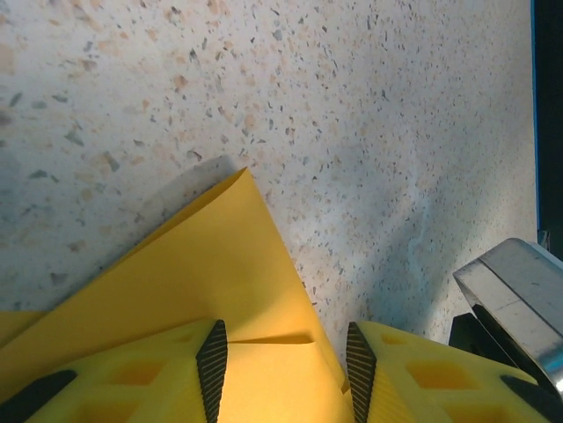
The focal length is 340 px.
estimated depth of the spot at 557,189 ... 53.0 cm
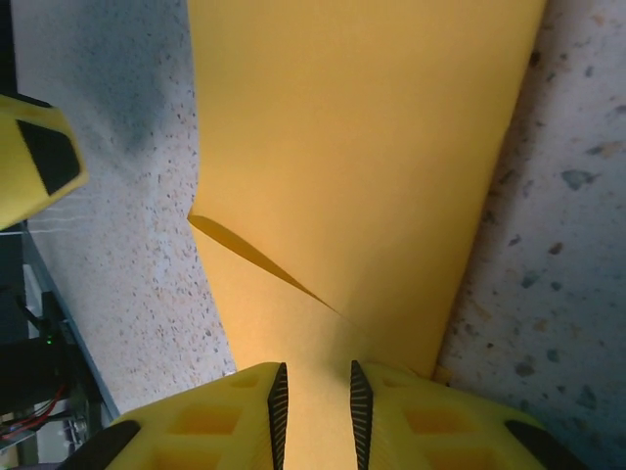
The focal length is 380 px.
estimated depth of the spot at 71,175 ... 14.4 cm
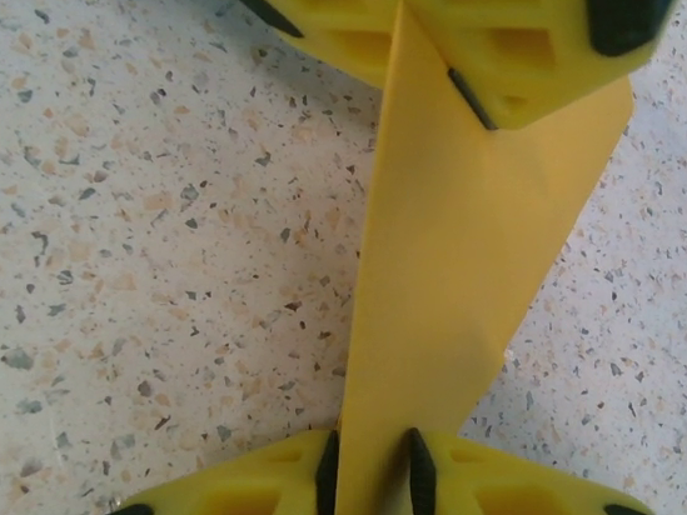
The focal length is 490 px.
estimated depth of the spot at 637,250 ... 14.6 cm
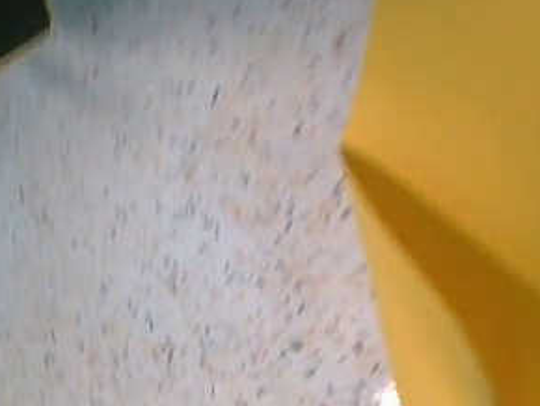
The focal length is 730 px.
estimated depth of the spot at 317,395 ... 18.5 cm
